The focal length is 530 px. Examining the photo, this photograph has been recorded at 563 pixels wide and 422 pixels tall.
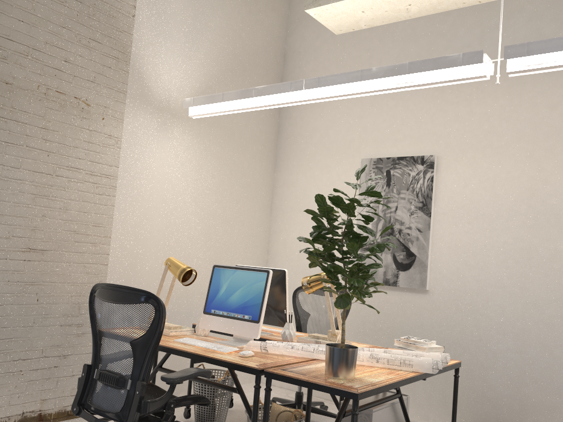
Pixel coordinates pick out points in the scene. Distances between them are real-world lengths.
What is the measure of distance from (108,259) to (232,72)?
2.24 meters

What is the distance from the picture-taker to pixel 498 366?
4212 mm

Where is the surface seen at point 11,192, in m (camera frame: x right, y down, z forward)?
(-1.79, -0.13, 3.55)

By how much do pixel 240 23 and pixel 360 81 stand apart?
2366 millimetres

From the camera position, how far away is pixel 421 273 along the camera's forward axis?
464 cm

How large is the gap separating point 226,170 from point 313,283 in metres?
1.93

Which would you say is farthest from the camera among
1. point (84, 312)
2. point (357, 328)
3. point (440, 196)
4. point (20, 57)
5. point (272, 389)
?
point (272, 389)

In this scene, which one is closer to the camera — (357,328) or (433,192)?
(433,192)

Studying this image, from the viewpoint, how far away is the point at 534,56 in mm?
2812

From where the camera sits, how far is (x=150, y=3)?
446cm

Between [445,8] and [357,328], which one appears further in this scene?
[357,328]

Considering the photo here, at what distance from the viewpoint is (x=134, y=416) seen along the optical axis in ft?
7.98

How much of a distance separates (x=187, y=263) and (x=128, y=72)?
1.70 meters

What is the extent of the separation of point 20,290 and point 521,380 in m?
3.73

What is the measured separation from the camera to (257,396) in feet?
8.67

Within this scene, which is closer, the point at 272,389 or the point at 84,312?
the point at 84,312

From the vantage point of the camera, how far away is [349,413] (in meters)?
2.75

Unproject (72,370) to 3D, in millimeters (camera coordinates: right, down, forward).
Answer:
(-1538, 1171, 3911)

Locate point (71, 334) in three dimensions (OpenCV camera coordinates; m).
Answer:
(-1.54, 0.90, 3.91)

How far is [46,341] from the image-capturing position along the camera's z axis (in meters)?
3.75

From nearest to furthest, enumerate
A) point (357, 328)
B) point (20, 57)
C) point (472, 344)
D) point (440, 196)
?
point (20, 57) < point (472, 344) < point (440, 196) < point (357, 328)

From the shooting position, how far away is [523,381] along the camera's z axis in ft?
13.4

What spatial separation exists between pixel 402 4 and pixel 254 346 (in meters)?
2.48
